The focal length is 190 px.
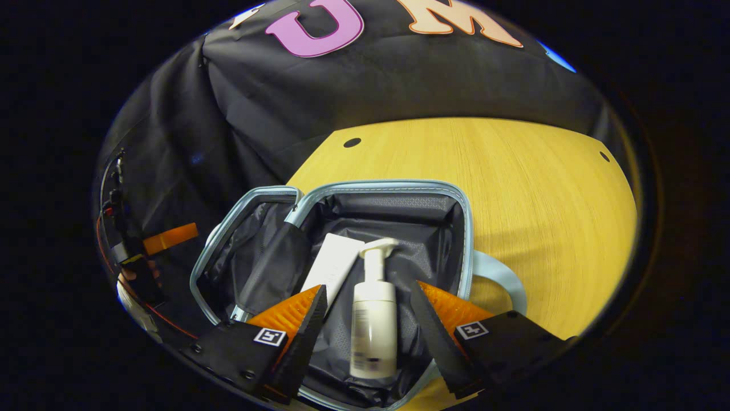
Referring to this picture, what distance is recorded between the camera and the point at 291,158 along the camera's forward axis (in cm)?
73.9

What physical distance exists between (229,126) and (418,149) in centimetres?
82.7

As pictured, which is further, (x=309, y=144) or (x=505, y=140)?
(x=309, y=144)

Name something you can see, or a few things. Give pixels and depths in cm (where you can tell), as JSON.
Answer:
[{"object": "suitcase", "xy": [463, 228], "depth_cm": 17.3}, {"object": "tube", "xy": [333, 265], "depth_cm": 24.1}, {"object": "table", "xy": [513, 170], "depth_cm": 27.1}, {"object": "pump bottle", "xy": [373, 320]}]

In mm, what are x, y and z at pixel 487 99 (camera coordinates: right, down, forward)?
(370, -386, 360)

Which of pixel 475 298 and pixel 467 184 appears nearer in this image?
pixel 475 298

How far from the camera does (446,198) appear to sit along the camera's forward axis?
21.1 cm

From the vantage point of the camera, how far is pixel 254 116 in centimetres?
54.1

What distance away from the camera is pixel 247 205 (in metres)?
0.358

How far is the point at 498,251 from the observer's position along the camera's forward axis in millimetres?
196

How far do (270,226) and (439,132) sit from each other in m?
0.487

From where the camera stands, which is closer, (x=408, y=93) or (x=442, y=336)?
(x=442, y=336)

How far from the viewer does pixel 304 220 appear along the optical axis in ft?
0.880

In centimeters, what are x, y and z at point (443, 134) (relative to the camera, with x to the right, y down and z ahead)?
(20.3, -22.8, 41.1)

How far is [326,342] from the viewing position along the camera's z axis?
17.1cm

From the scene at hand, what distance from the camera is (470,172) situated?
1.006ft

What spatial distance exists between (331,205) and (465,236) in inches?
8.27

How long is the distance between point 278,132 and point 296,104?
176 mm
